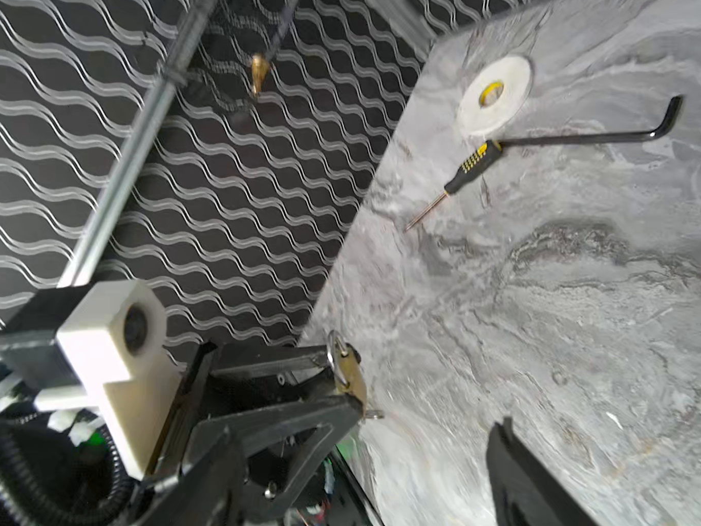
the yellow-and-black screwdriver at [468, 166] sideways distance from gripper (cm)	right 15.0
sideways offset of the black hex key at [583, 138] from fingertips (cm)	right 25.5
hand-cam up/down offset from the gripper axis to the black hex key at [583, 138] (cm)	up 1.9
the black hex key at [583, 138] depth along approach from the fingertips (cm)	34.2
the yellow-and-black screwdriver at [468, 166] camera depth (cm)	48.3
